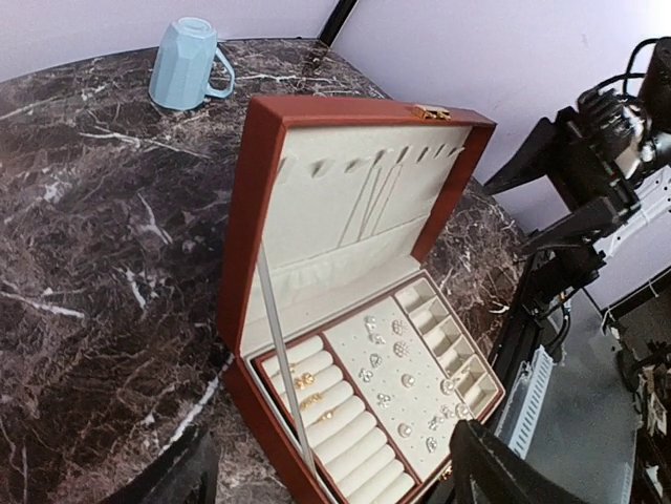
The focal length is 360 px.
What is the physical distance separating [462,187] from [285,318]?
0.663 ft

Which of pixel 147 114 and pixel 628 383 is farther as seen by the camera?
pixel 628 383

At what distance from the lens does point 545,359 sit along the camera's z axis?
1.617ft

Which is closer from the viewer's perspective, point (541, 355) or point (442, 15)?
point (541, 355)

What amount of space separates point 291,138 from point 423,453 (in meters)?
0.25

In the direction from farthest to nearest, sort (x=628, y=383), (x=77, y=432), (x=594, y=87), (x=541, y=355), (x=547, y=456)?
(x=628, y=383) > (x=541, y=355) > (x=547, y=456) > (x=77, y=432) > (x=594, y=87)

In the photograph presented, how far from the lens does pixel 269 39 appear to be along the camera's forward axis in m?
0.72

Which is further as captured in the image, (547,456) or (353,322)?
(547,456)

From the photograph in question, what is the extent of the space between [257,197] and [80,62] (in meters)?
0.49

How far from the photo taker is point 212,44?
0.39 metres

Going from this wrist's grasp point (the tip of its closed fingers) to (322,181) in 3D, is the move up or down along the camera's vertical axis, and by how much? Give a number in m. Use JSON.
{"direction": "up", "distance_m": 0.097}

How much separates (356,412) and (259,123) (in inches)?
8.31

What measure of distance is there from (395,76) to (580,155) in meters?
0.69

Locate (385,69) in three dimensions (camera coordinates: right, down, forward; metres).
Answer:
(0.148, -0.461, 0.817)

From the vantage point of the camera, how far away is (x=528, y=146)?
0.791 ft

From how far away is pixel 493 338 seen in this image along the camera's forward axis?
18.20 inches

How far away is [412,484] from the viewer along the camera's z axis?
23.4 centimetres

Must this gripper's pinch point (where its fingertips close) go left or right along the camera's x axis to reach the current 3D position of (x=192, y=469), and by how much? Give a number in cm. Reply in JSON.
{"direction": "left", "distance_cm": 3.8}

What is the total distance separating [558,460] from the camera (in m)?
0.39

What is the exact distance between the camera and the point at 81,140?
33.7 centimetres

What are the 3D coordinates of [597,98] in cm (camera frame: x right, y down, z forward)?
(16.1, -9.2, 15.7)

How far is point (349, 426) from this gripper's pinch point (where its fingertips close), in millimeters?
168

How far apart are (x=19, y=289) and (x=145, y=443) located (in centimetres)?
17.0

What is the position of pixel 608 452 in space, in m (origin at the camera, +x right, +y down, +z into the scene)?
(0.521, 0.366, 0.448)

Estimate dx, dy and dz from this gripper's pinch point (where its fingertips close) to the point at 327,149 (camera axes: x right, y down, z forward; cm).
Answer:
(-0.2, -11.1, 9.9)

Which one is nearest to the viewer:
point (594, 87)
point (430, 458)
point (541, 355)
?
point (594, 87)

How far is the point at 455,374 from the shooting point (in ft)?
1.05
